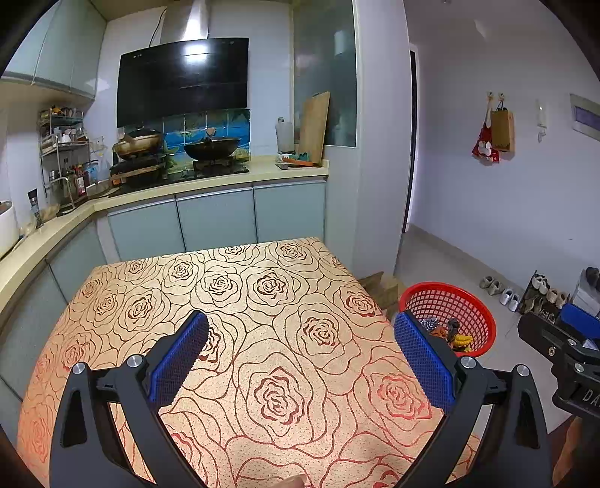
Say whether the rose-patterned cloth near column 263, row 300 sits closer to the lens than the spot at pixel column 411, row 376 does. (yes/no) No
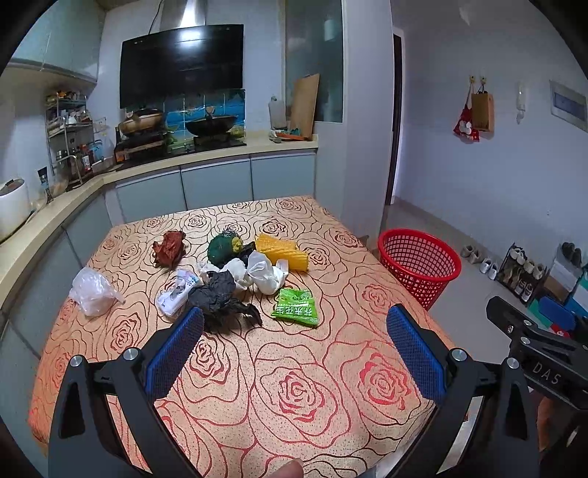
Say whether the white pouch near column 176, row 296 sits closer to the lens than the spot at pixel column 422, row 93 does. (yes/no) Yes
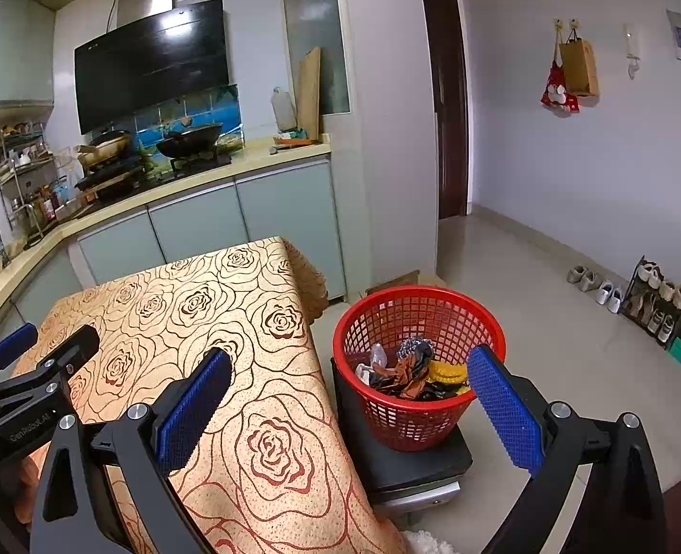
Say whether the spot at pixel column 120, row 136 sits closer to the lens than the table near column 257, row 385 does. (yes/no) No
